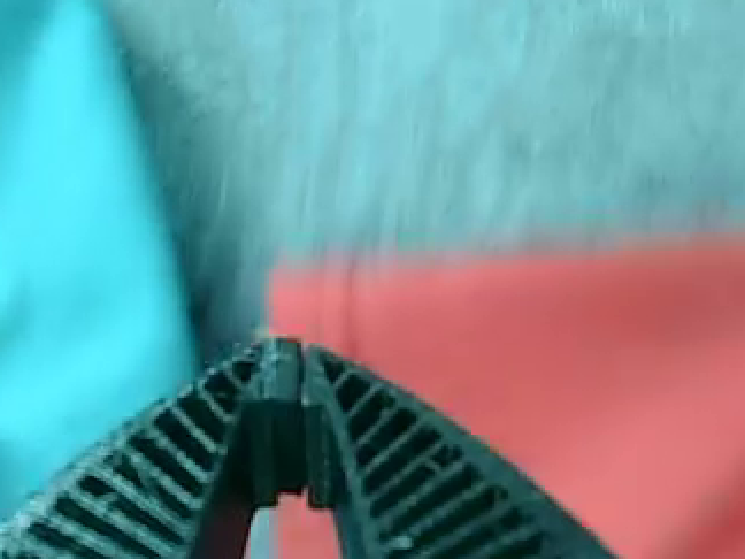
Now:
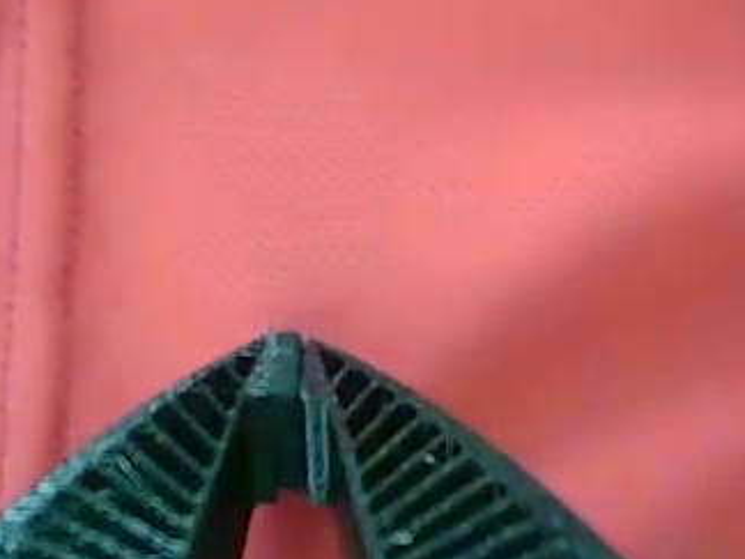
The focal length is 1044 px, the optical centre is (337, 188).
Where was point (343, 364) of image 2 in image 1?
on the gripper
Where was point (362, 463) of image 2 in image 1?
on the gripper
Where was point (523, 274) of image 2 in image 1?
hidden
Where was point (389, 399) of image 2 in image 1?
on the gripper
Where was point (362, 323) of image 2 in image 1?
out of view
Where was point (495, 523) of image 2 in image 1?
on the gripper
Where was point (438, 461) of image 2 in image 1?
on the gripper
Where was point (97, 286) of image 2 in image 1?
out of view
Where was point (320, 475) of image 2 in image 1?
on the gripper
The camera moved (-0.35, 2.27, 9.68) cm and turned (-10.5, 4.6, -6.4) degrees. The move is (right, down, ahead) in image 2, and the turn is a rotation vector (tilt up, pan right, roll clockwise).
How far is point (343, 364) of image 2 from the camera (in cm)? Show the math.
Match in image 1: it moves with the camera, so can't triangulate
Depth ≈ 11.7 cm
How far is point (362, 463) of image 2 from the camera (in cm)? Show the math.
Match in image 1: it moves with the camera, so can't triangulate
Depth ≈ 10.3 cm
